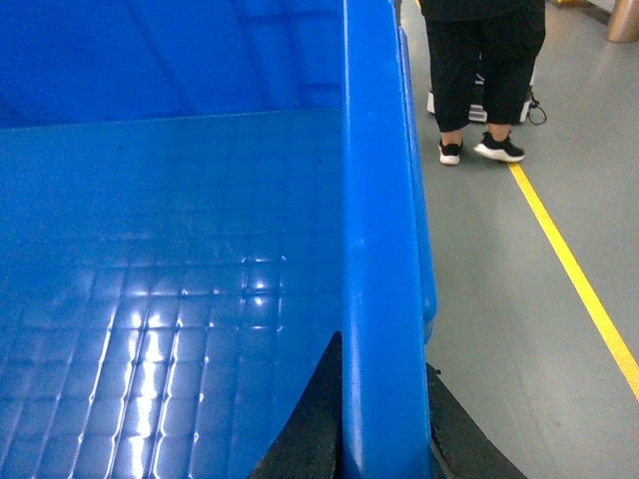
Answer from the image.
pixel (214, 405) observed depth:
226 mm
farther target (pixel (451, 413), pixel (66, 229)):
Pixel (66, 229)
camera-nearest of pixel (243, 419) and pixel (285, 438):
Pixel (285, 438)
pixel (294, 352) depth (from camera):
235 mm
